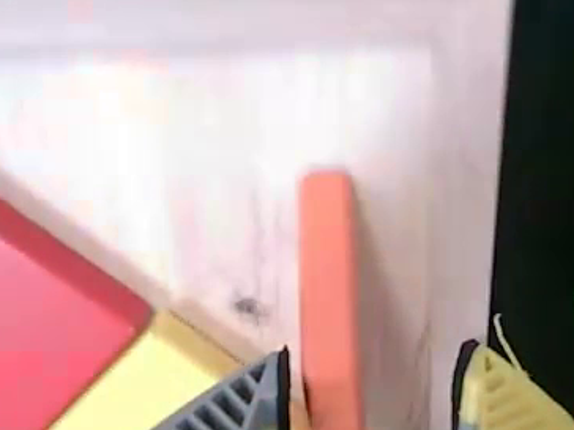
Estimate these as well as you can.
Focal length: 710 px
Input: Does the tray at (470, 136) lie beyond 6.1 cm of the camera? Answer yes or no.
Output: yes
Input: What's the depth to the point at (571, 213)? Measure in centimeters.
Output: roughly 13.3 cm
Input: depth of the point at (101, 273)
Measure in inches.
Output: roughly 6.0 in
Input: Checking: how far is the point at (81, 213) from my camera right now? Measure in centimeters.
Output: roughly 14.7 cm
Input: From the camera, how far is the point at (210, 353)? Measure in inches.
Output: roughly 6.1 in
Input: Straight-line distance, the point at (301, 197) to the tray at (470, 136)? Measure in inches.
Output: roughly 1.3 in
